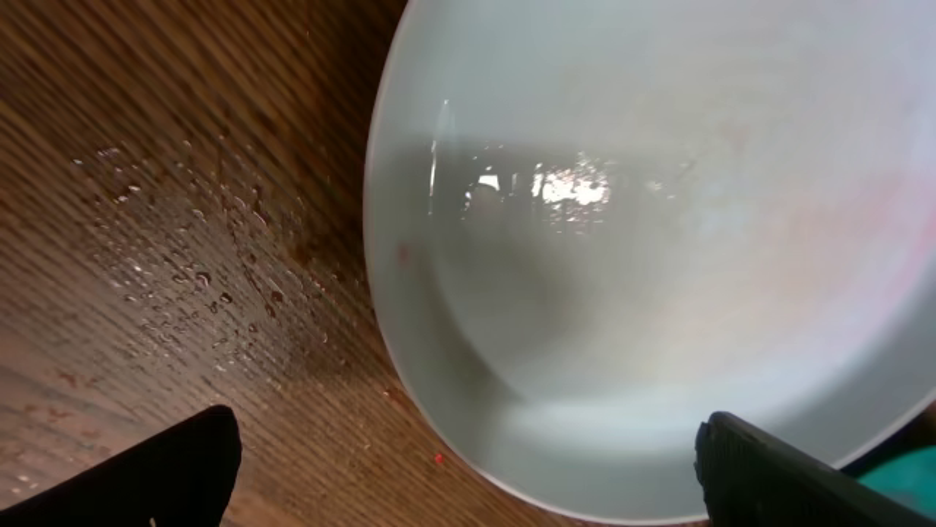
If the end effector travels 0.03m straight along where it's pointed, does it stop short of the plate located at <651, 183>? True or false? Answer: True.
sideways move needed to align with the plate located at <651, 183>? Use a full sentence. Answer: I need to move sideways to line up with the plate located at <651, 183>, and the move is 0.051m right.
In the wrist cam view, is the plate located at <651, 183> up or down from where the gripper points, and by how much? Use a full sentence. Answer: Seen from the wrist camera, the plate located at <651, 183> sits off the gripper axis vertically, at 0.035m up.
